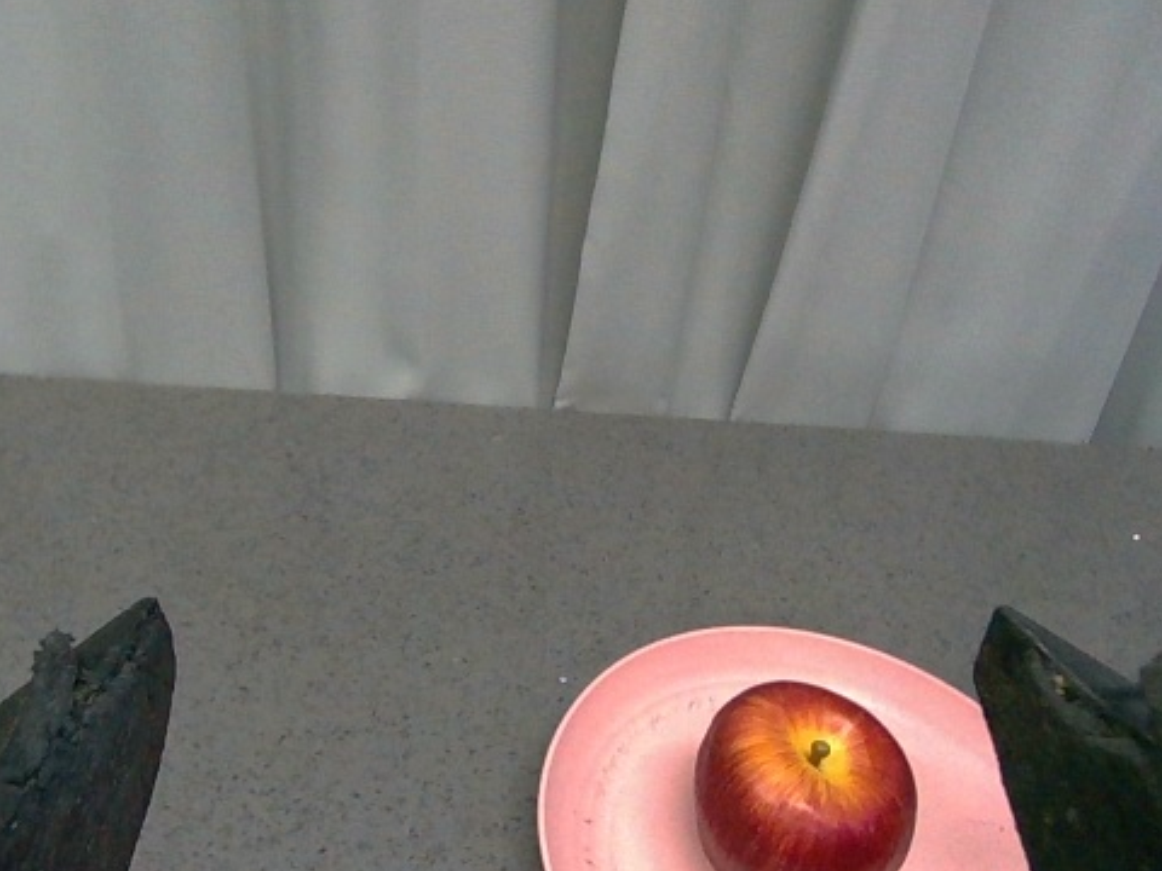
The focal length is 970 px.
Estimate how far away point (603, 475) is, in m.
0.628
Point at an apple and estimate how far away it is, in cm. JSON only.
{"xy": [804, 782], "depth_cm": 33.9}
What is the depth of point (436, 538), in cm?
56.6
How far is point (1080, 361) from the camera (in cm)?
67.1
